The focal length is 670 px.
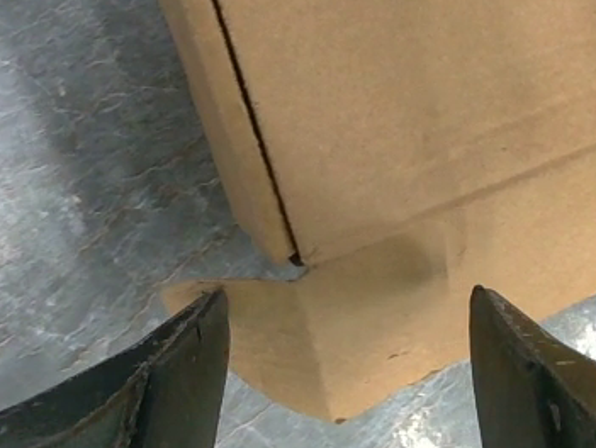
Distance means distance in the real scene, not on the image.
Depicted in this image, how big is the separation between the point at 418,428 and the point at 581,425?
156mm

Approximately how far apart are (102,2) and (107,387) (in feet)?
0.356

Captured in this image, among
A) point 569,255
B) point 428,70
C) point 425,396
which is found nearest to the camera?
point 428,70

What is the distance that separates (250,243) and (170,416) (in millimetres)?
91

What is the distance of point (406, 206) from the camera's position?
14.6cm

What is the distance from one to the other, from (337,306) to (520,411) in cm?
5.7

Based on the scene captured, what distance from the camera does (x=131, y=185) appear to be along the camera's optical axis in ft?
0.589

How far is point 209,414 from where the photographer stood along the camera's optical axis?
0.428 ft

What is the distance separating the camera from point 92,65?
17.1cm

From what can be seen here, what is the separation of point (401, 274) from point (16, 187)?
98mm

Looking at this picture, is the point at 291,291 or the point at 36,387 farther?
the point at 36,387

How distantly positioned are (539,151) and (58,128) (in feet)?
0.387

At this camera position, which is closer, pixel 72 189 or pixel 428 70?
pixel 428 70

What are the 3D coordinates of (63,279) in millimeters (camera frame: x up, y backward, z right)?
(-14, -180, -61)

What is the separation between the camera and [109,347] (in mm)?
188

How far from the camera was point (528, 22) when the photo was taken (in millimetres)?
144

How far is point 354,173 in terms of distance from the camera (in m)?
0.140

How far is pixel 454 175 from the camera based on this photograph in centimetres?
14.7

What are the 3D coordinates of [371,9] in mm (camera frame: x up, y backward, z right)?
(43, -133, 15)

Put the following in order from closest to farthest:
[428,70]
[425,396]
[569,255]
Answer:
[428,70]
[569,255]
[425,396]

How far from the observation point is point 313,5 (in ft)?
0.427

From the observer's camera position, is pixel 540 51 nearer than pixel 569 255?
Yes

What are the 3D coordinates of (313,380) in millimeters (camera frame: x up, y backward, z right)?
(-38, -160, 4)
